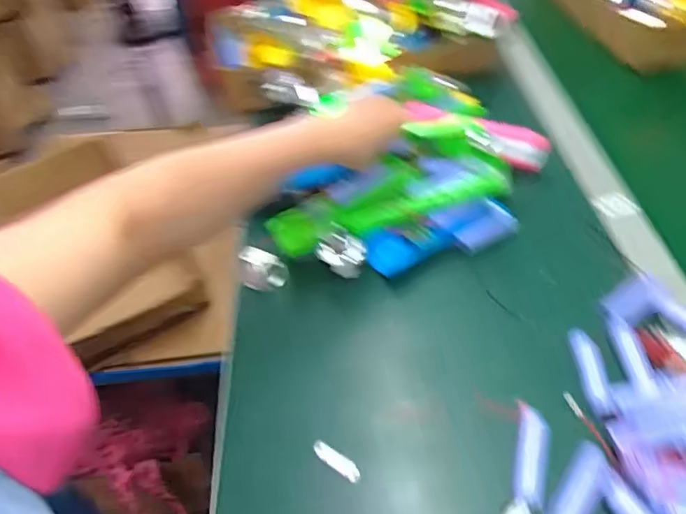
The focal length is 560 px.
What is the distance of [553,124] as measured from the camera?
93.5cm

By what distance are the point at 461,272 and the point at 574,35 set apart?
0.502 m

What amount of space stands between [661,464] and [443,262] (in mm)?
257

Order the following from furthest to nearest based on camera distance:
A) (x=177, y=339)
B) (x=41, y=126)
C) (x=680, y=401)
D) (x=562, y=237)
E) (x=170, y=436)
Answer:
(x=41, y=126), (x=170, y=436), (x=177, y=339), (x=562, y=237), (x=680, y=401)

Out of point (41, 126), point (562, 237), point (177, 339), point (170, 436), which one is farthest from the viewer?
point (41, 126)

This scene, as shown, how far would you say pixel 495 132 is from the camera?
0.642 meters

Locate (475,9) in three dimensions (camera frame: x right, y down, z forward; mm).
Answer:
(185, -346, 781)

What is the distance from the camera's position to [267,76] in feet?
2.603

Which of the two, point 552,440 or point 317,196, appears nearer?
point 552,440

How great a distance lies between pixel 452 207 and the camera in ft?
1.907

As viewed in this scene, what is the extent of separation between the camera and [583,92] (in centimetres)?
89.9

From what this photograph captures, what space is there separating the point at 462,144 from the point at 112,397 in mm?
737

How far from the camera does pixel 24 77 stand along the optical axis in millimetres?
2327

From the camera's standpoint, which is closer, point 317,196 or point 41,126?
point 317,196

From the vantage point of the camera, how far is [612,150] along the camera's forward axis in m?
0.936

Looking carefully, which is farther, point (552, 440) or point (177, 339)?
point (177, 339)

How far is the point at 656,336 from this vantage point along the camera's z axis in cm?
47.5

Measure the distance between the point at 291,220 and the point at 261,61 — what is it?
348mm

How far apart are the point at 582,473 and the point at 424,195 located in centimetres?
29.7

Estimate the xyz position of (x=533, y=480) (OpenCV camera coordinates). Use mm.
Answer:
(140, 164, 410)

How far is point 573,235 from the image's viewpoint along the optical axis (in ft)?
1.872

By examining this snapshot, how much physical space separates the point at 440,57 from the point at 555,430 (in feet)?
1.939

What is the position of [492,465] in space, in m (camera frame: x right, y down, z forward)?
(0.113, 0.158, 0.423)
